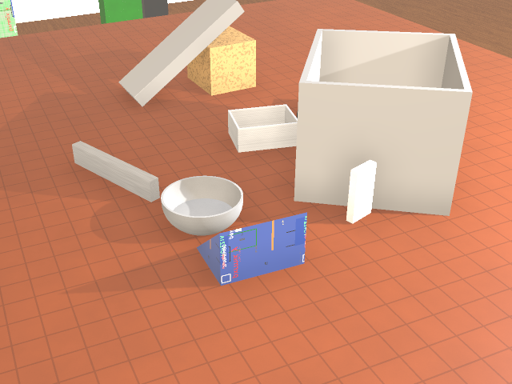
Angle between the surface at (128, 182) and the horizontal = 90°
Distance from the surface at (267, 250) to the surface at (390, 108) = 17.5 centimeters
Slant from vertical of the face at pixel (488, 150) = 90°
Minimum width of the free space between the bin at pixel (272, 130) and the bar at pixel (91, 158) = 13.1 centimeters
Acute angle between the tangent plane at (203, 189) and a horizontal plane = 72°
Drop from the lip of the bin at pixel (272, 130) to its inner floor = 2.8 centimeters
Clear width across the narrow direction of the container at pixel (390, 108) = 13.7 centimeters
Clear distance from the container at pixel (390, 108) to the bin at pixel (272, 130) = 1.0 centimeters
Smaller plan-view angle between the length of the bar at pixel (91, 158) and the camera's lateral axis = 40°
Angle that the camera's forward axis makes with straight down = 60°
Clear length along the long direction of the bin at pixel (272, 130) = 7.0 centimeters
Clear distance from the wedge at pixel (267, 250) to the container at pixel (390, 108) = 5.6 centimeters
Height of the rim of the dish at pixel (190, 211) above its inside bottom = 2.2 centimeters
